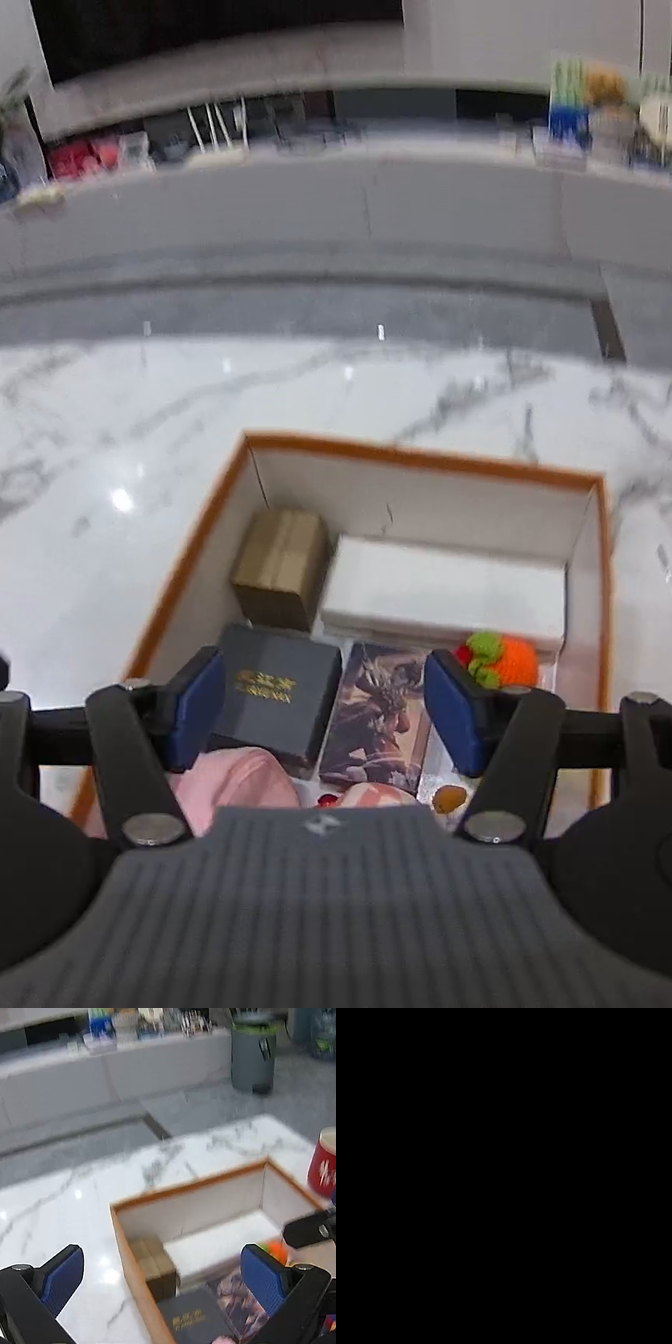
camera-nearest of the point at (10, 1255) and the orange-rimmed box at (124, 1253): the orange-rimmed box at (124, 1253)
the orange-rimmed box at (124, 1253) / the point at (299, 1302) distance: 27.8 centimeters
the point at (214, 1185) distance to camera: 42.4 centimeters
the point at (225, 1054) camera depth: 194.7 centimeters
